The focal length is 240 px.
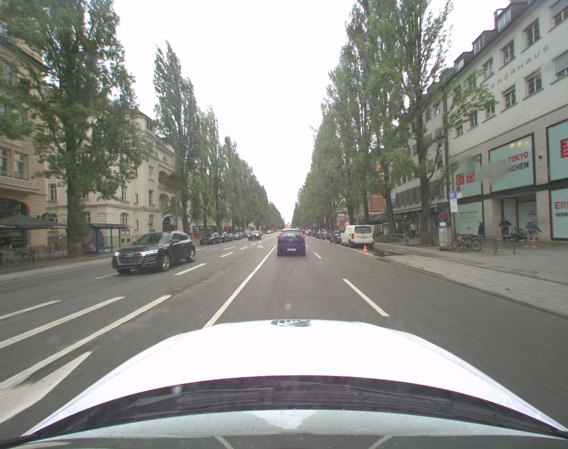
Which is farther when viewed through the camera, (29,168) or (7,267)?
(29,168)

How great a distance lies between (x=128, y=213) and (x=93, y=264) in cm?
2674

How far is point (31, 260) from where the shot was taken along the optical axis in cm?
1516

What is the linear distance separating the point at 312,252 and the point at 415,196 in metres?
23.4

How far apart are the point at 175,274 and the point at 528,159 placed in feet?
78.5

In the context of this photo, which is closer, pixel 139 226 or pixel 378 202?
pixel 139 226

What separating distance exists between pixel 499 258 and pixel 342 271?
290 inches

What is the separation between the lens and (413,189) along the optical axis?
3290cm

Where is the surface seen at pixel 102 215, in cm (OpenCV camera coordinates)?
(-2336, -106, 3176)

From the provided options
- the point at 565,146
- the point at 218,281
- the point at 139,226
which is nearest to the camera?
the point at 218,281

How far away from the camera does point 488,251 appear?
42.7 feet

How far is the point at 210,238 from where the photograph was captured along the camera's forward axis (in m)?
32.5

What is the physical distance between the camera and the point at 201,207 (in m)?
39.4

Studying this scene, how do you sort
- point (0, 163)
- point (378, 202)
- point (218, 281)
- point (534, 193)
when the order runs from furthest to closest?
point (378, 202), point (0, 163), point (534, 193), point (218, 281)

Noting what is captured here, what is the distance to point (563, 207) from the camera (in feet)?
49.5

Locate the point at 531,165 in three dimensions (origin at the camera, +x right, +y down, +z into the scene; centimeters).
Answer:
(1751, -409, 1702)

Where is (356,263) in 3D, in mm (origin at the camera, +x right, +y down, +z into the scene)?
(3182, 1695, 10669)

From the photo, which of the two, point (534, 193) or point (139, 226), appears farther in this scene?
point (139, 226)

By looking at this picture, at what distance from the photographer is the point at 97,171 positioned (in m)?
19.6

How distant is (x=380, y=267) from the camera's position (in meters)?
9.53

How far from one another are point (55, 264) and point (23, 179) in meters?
14.4

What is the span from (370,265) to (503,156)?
1831 cm

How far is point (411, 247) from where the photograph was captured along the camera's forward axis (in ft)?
55.8
